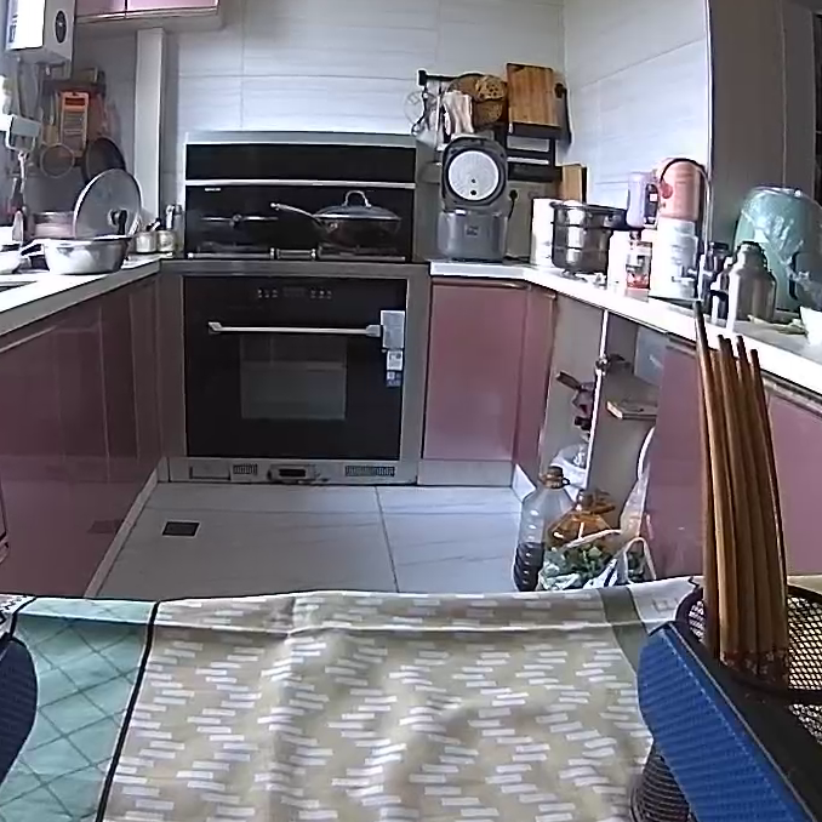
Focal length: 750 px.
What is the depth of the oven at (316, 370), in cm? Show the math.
Physical size ≈ 87.1 cm
Endpoints: (169, 369), (423, 372)
Size in the image = √((423 - 169)² + (372 - 369)²) = 254 px
Depth = focal length × physical size / size in the image = 750 × 87.1 / 254 = 257.2 cm
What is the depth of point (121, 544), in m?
2.12
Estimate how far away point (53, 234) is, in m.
2.31
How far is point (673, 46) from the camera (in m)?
1.83
